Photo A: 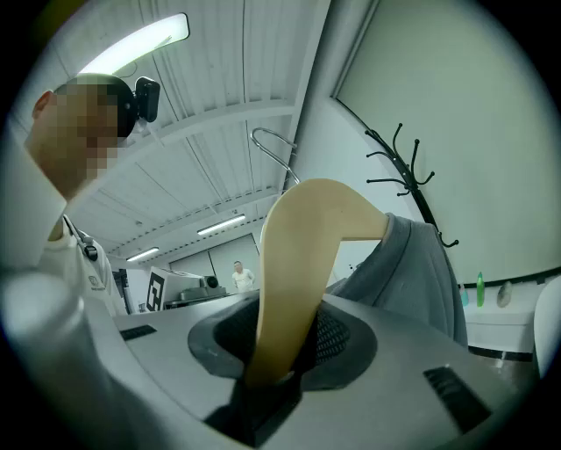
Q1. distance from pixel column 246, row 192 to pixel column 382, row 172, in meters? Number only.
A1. 2.53

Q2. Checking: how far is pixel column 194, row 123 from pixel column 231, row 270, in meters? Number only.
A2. 3.66

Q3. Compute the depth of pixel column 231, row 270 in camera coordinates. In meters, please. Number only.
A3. 3.67

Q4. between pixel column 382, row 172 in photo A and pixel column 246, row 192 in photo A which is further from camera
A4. pixel column 246, row 192 in photo A

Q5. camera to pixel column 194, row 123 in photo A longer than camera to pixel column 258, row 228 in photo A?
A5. no

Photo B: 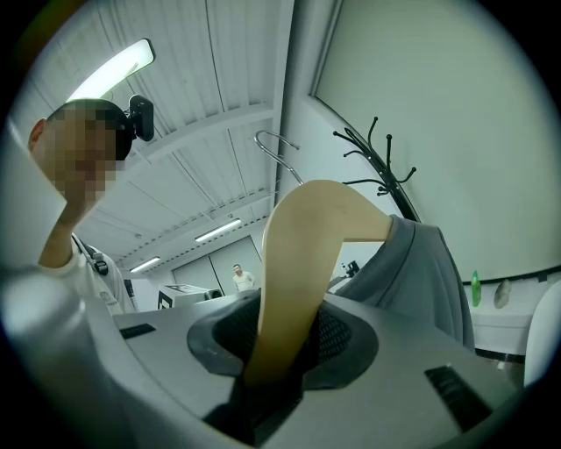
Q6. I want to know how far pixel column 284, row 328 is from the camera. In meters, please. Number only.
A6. 0.08

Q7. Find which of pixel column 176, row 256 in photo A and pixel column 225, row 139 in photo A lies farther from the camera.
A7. pixel column 176, row 256 in photo A

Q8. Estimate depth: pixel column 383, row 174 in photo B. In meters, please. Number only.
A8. 0.51

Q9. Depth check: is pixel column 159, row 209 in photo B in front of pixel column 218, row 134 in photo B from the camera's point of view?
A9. no

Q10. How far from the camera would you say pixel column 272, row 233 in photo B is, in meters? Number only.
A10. 0.08

